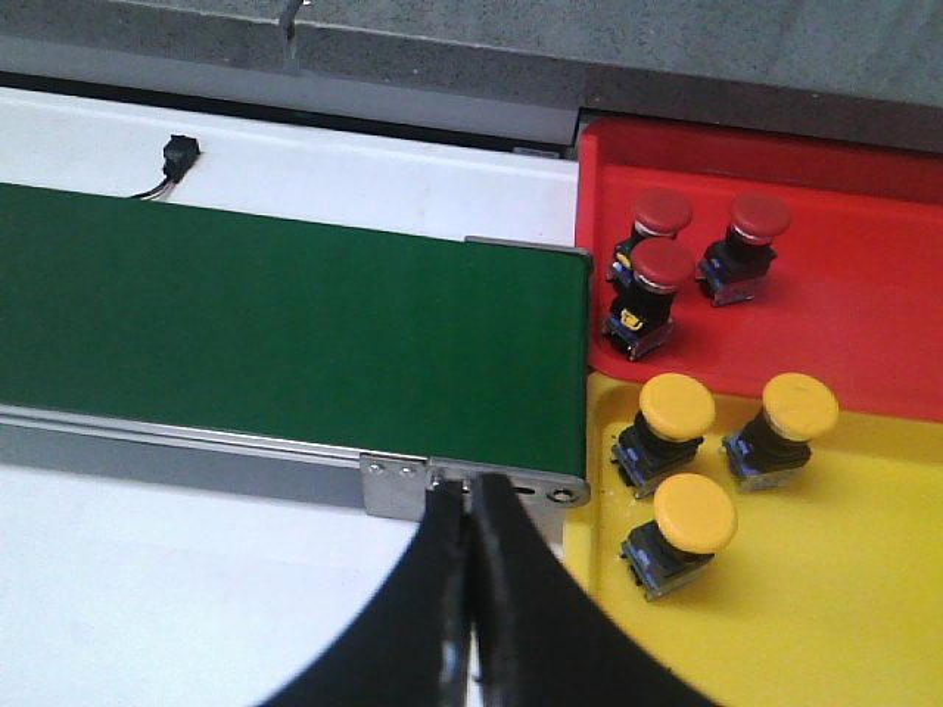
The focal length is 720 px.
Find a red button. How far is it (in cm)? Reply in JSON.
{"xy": [663, 209], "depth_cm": 45.5}
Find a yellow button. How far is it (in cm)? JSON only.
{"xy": [696, 514], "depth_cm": 33.3}
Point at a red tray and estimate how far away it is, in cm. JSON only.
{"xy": [846, 312], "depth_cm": 51.0}
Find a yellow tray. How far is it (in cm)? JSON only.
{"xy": [817, 610], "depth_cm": 38.3}
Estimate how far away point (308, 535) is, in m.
0.399
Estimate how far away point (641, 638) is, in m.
0.372
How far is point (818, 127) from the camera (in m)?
0.537
